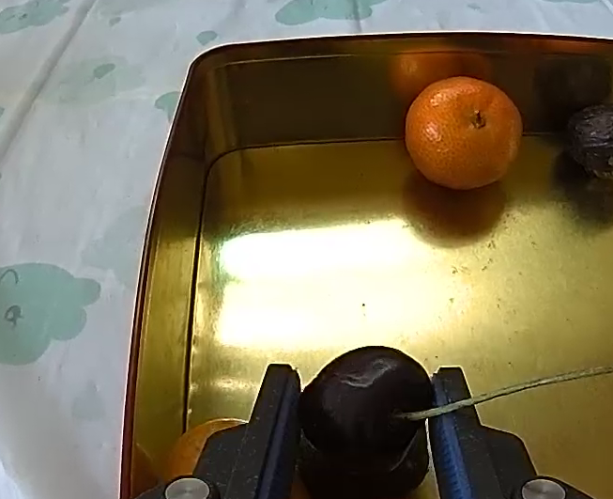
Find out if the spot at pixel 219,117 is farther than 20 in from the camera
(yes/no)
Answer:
no
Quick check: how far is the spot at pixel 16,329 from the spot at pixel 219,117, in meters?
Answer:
0.105 m
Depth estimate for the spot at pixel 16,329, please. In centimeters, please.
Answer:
It's 18.1 cm away.
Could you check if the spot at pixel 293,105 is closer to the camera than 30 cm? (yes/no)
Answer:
yes
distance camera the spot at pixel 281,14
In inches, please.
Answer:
12.0 in, roughly.
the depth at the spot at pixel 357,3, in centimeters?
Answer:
It's about 31.0 cm away.
